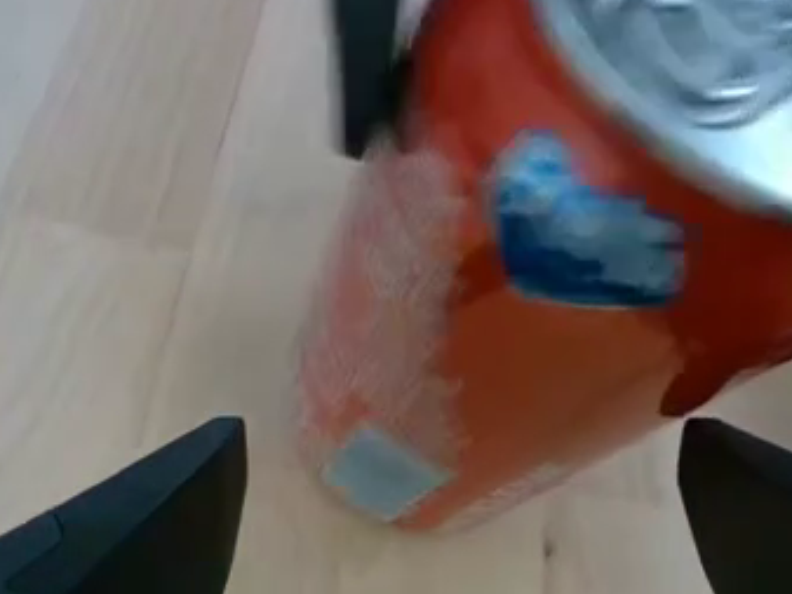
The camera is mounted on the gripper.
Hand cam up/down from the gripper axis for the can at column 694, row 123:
up
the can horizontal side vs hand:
right
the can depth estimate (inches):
3
